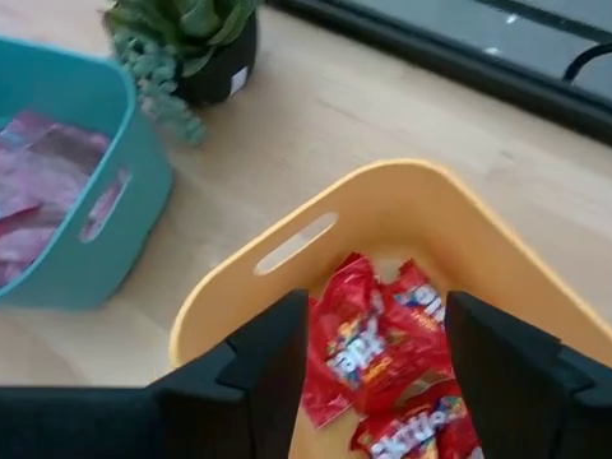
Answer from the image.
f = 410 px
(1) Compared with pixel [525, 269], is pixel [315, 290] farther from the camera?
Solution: Yes.
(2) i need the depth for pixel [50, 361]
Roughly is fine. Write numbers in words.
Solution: Two hundred sixty-six millimetres.
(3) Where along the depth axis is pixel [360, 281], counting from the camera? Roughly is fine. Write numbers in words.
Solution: Two hundred six millimetres.
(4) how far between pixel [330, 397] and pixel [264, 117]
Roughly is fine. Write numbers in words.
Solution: Two hundred four millimetres.
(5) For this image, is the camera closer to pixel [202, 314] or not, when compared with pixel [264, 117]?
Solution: Yes.
